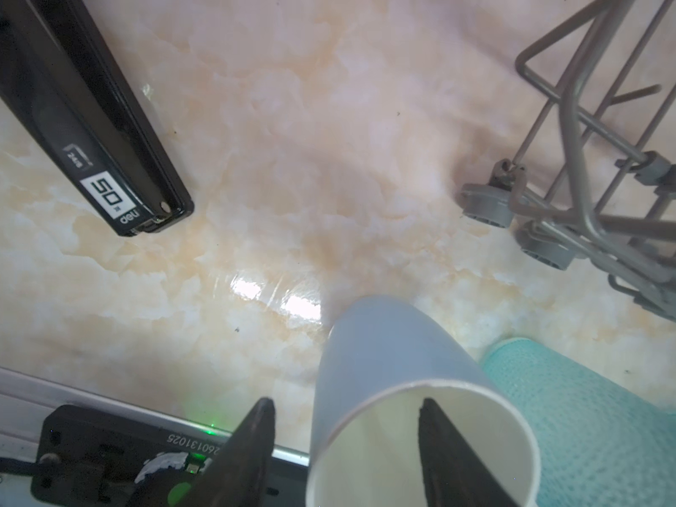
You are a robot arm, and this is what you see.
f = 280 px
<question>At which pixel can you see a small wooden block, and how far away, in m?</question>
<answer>I can't find the small wooden block in this picture.</answer>
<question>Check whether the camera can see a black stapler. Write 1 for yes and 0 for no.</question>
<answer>1</answer>
